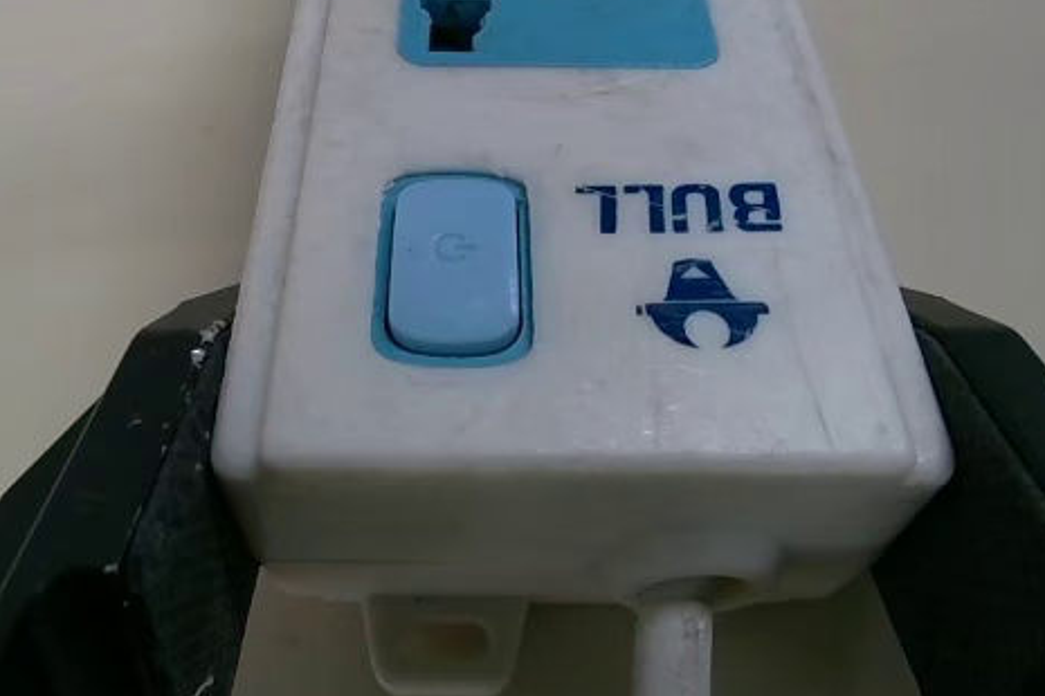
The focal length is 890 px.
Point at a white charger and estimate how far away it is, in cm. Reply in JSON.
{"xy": [571, 344], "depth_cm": 7.0}
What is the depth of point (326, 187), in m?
0.08
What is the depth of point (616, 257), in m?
0.07
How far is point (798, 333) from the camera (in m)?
0.07
